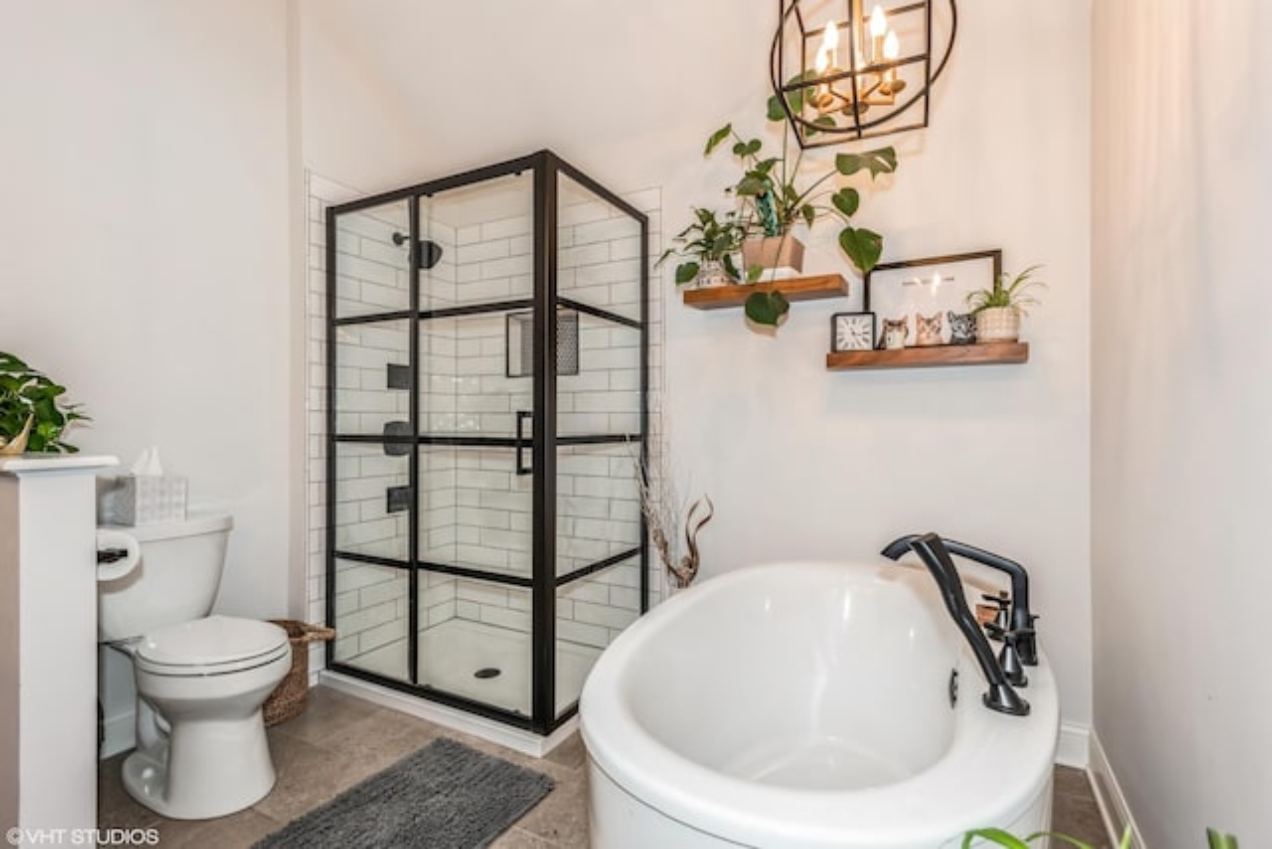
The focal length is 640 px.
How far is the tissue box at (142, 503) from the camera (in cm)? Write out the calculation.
Opposite edges: (97, 499), (188, 499)
True span ≈ 27.5 cm
Span in the image = 188 - 97 = 91 px
Depth = focal length · true span / span in the image = 640 · 27.5 / 91 = 193.4 cm
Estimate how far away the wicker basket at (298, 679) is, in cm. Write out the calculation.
Opposite edges: (282, 618), (276, 726)
True span ≈ 39.1 cm
Span in the image = √((282 - 276)² + (726 - 618)²) = 108 px
Depth = focal length · true span / span in the image = 640 · 39.1 / 108 = 231.7 cm
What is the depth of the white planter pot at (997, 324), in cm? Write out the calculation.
Opposite edges: (975, 324), (1020, 324)
True span ≈ 14.1 cm
Span in the image = 1020 - 975 = 45 px
Depth = focal length · true span / span in the image = 640 · 14.1 / 45 = 200.5 cm
